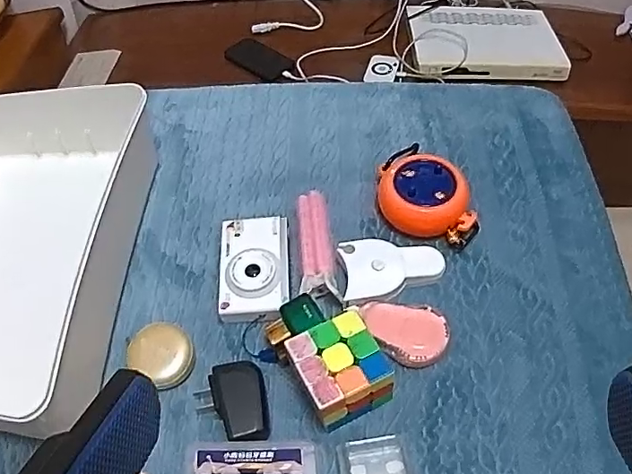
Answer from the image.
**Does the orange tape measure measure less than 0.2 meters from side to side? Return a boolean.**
True

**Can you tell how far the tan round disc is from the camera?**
That's 0.377 meters.

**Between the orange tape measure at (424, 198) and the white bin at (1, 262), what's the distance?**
I get 0.401 meters.

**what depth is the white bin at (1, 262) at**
Roughly 0.431 meters.

